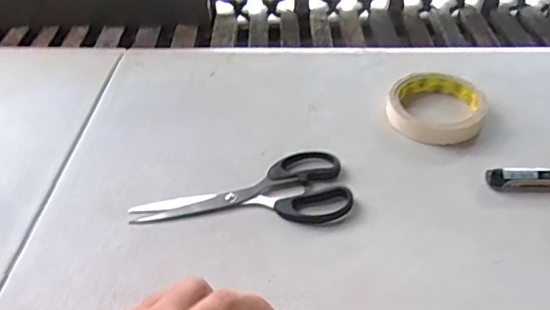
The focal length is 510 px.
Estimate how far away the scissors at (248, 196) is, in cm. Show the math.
Opposite edges: (130, 208), (353, 207)
Actual size parallel to the image plane ≈ 18.8 cm
Apparent size = √((353 − 130)² + (208 − 207)²) = 223 px
Depth = focal length × actual size / apparent size = 510 × 18.8 / 223 = 43.0 cm
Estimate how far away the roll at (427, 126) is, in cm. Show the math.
Opposite edges: (385, 107), (488, 107)
Actual size parallel to the image plane ≈ 10.1 cm
Apparent size = 488 − 385 = 103 px
Depth = focal length × actual size / apparent size = 510 × 10.1 / 103 = 50.0 cm
